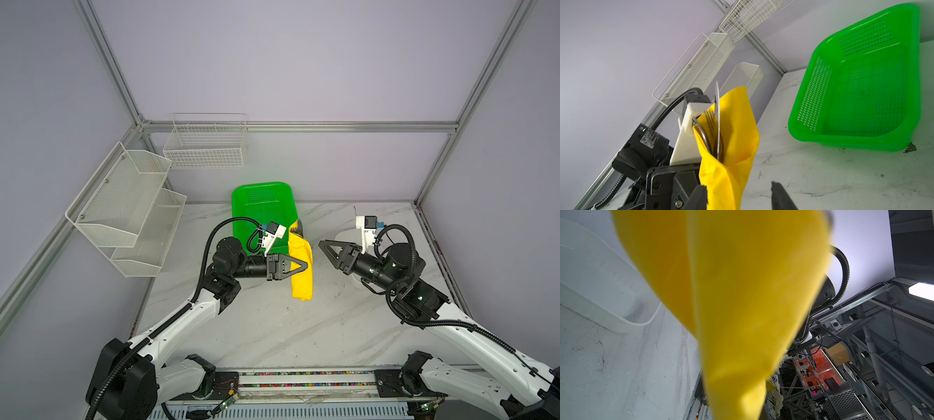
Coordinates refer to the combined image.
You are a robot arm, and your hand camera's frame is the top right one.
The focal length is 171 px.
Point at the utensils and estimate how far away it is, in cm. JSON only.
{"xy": [716, 121], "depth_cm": 15.5}
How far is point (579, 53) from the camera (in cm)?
56.0
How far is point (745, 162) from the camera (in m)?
0.138
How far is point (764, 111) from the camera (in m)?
0.856
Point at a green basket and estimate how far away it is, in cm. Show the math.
Location: (864, 92)
Endpoints: (807, 69), (919, 79)
Size in pixels = sqrt((919 - 807)^2 + (79 - 69)^2) = 112 px
Physical size ≈ 28.4 cm
Depth = focal length * physical size / size in pixels = 171 * 28.4 / 112 = 43.4 cm
